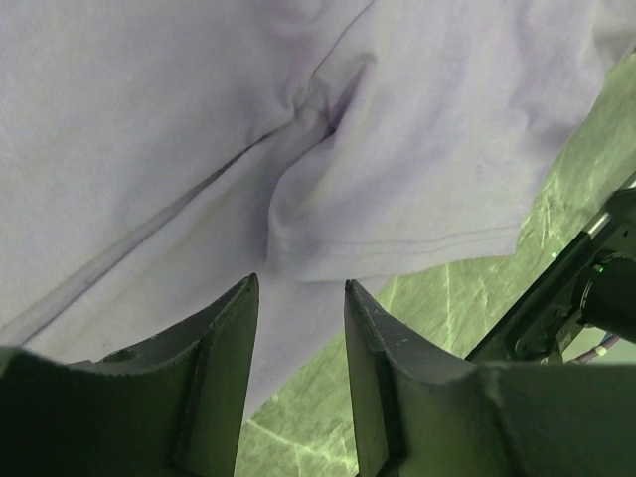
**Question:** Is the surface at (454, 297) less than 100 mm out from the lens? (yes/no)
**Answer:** No.

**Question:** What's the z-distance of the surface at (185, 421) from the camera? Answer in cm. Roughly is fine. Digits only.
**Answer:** 7

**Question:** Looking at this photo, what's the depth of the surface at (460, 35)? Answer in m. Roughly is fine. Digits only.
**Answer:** 0.20

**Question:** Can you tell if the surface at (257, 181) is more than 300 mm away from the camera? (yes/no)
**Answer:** No.

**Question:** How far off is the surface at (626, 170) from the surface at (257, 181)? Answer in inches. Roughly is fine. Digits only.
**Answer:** 13

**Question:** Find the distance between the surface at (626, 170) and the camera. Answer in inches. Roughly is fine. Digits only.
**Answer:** 13

